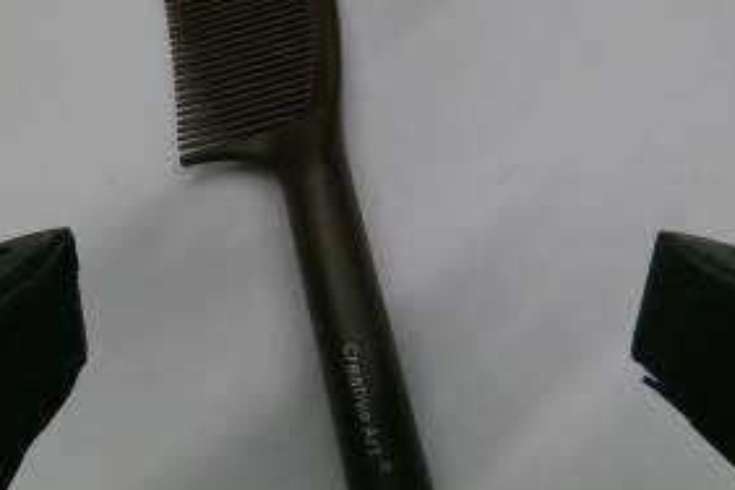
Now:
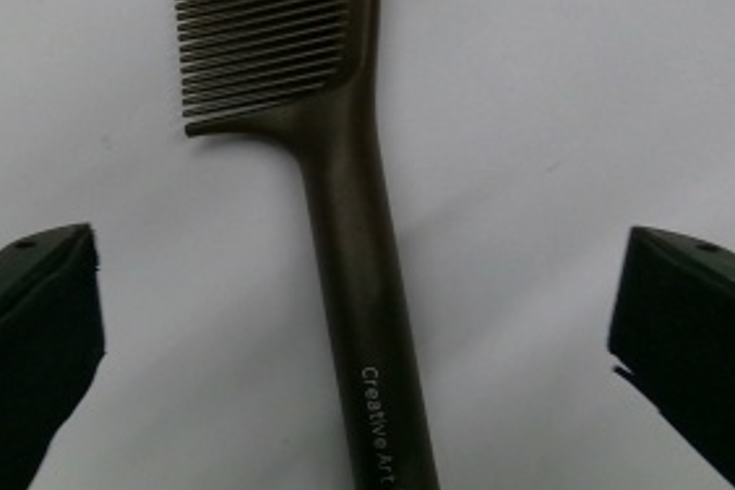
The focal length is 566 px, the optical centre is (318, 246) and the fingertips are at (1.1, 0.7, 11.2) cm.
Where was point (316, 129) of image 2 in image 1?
[293, 148]
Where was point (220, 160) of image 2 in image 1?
[212, 189]
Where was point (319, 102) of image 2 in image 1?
[294, 127]
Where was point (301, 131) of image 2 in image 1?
[279, 152]
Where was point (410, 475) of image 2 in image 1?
[395, 448]
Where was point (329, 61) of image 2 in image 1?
[301, 97]
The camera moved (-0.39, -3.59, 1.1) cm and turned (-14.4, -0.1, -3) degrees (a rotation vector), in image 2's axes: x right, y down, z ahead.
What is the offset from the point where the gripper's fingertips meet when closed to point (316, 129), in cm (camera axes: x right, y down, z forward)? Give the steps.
In image 1: (293, 148)
Lens distortion: small
Without the rotation = (293, 148) rotated by (14.4, 0.1, 3) degrees = (302, -10)
Shift in y = -10 − 129 = -139 px
Pixels from centre = -10 − 246 = -256 px
Depth = (focal length × move down − pixels from centre × move ahead) ÷ shift = (566 × (-3.59) − (-256) × 1.1) ÷ (-139) = (-2031.94 − (-281.6)) ÷ (-139) = -1750.34 ÷ (-139) = 12.6 cm
Right of the camera = (x − centre x) × depth ÷ focal length = (316 − 318) × 12.6 ÷ 566 = 0.0 cm
Down from the camera = (y − centre y) × depth ÷ focal length = (129 − 246) × 12.6 ÷ 566 = -2.6 cm
Offset = (right, down, depth) − fingertips = (0.0, -2.6, 12.6) − (1.1, 0.7, 11.2) = (-1.1, -3.3, 1.4) cm
Between the fingers? no
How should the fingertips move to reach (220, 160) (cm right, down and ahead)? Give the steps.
In image 1: (212, 189)
Lens distortion: small
Without the rotation = (212, 189) rotated by (14.4, 0.1, 3) degrees = (214, 32)
Shift in y = 32 − 160 = -128 px
Pixels from centre = 32 − 246 = -214 px
Depth = (focal length × move down − pixels from centre × move ahead) ÷ shift = (566 × (-3.59) − (-214) × 1.1) ÷ (-128) = (-2031.94 − (-235.4)) ÷ (-128) = -1796.54 ÷ (-128) = 14.0 cm
Right of the camera = (x − centre x) × depth ÷ focal length = (220 − 318) × 14.0 ÷ 566 = -2.4 cm
Down from the camera = (y − centre y) × depth ÷ focal length = (160 − 246) × 14.0 ÷ 566 = -2.1 cm
Offset = (right, down, depth) − fingertips = (-2.4, -2.1, 14.0) − (1.1, 0.7, 11.2) = (-3.5, -2.8, 2.8) cm
Between the fingers? no
